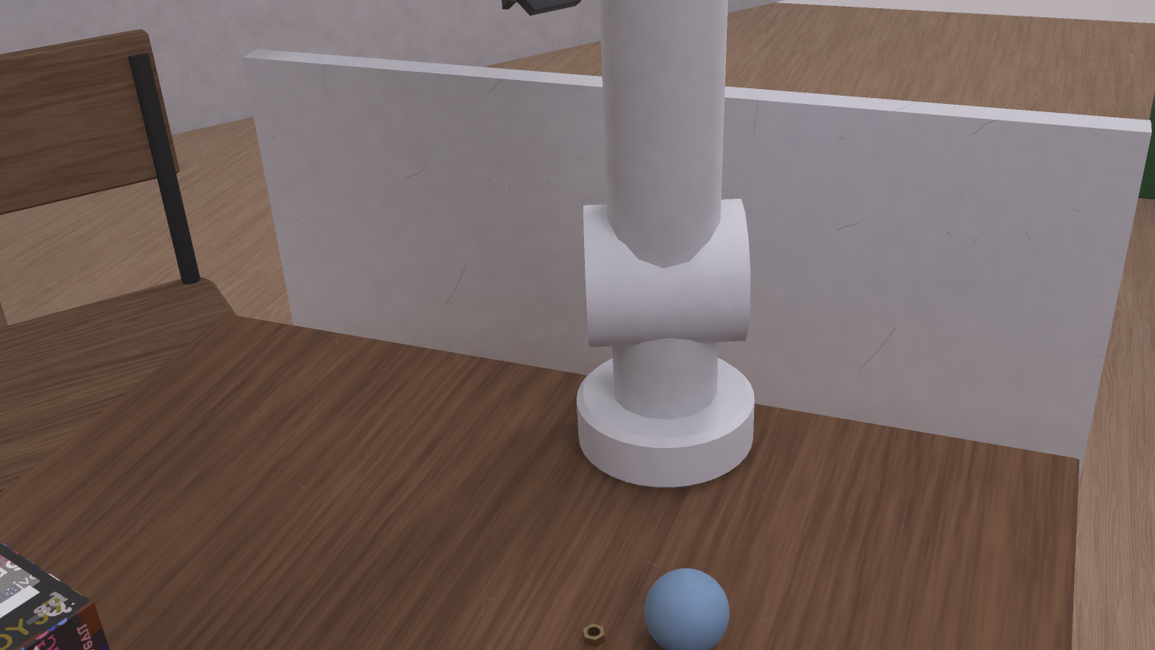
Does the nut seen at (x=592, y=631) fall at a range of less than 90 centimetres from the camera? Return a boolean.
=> true
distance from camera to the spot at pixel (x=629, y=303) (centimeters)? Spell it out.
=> sixty-two centimetres
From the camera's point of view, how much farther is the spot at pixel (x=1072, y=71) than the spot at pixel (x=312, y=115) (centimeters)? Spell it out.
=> three hundred one centimetres
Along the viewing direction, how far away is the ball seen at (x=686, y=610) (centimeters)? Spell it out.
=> fifty-four centimetres
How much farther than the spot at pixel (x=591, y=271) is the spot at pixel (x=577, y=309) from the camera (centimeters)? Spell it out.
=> twenty-five centimetres
